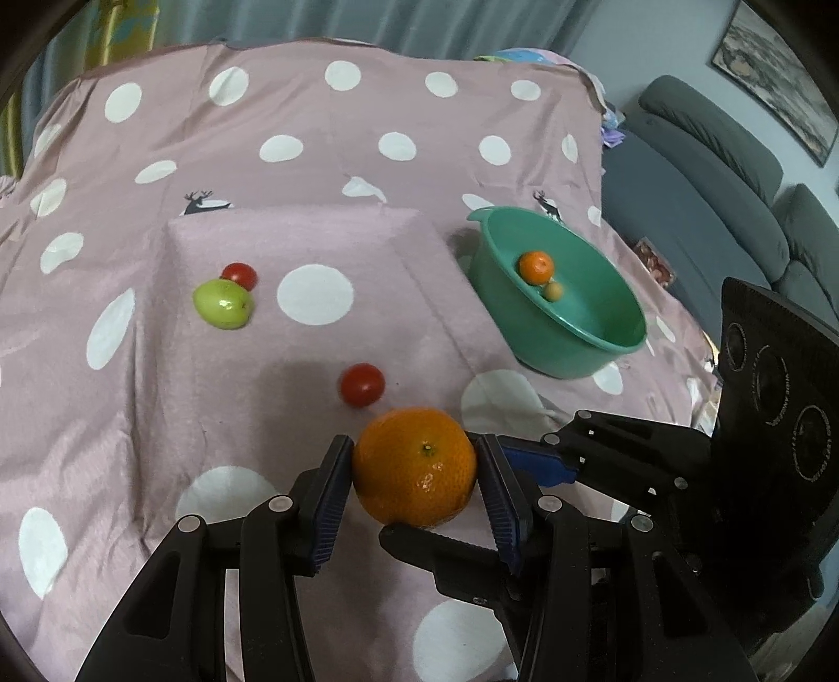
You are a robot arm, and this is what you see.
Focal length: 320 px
(1) Could you tell me the width of the red tomato @ 360,384?
Solution: 3.3 cm
(2) What's the distance from my viewpoint to the green fruit @ 224,305?
Solution: 20.3 cm
(3) I'm trying to figure out if the teal bowl @ 572,358 or the pink dotted cloth @ 315,158 is closer to the camera. Which?
Solution: the teal bowl
(4) From this vantage point, how far off is the red tomato @ 360,384?
Solution: 20.8 cm
